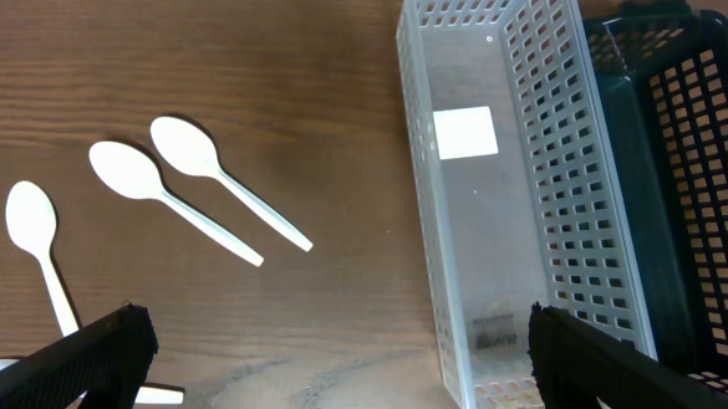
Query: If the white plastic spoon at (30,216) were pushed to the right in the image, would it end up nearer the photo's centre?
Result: Yes
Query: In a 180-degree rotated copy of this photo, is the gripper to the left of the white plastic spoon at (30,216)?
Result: Yes
